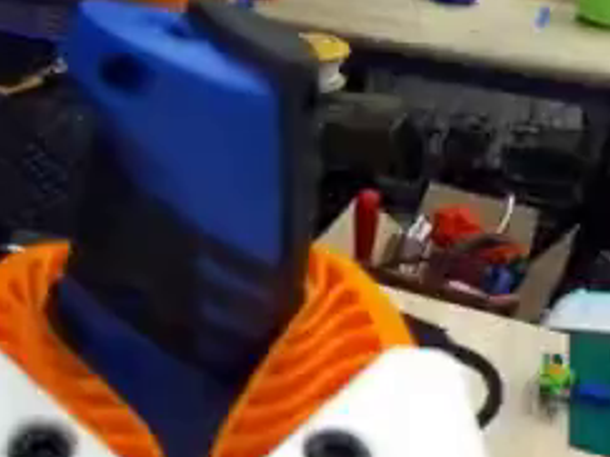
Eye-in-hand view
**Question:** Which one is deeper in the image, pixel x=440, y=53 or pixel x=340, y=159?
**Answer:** pixel x=340, y=159

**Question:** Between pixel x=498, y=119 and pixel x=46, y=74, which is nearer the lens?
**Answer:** pixel x=46, y=74

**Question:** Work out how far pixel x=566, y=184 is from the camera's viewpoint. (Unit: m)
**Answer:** 2.80

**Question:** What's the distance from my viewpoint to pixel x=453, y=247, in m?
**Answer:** 1.17

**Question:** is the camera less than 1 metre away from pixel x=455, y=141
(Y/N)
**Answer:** N

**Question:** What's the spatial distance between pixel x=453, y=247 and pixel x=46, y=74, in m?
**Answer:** 0.83

